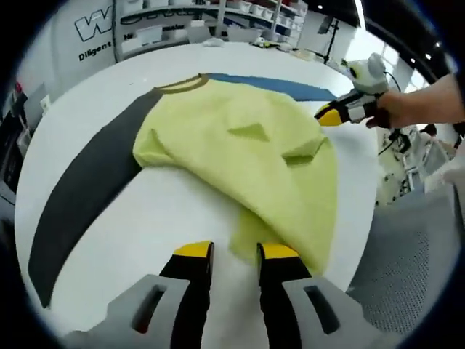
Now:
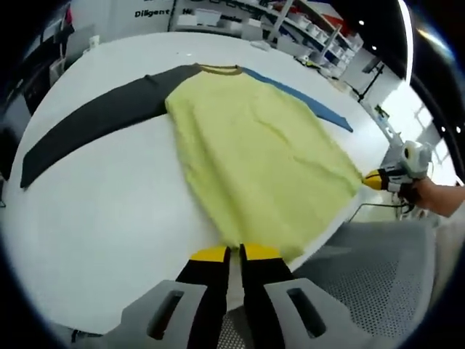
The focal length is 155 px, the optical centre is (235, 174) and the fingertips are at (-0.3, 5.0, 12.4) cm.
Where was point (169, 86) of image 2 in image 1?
[134, 127]
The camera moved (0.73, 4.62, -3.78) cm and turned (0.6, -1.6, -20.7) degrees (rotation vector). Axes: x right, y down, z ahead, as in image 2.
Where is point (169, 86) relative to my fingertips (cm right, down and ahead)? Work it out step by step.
In image 1: (134, 127)
Lens distortion: too large to triangulate
Depth by eye ≈ 23.5 cm
Right of the camera ≈ -12.3 cm
Down from the camera ≈ -16.4 cm
From the fingertips = (right, down, depth) - fingertips = (-12.3, -16.4, 23.5) - (-0.3, 5.0, 12.4) = (-12.0, -21.4, 11.1) cm
Between the fingers? no
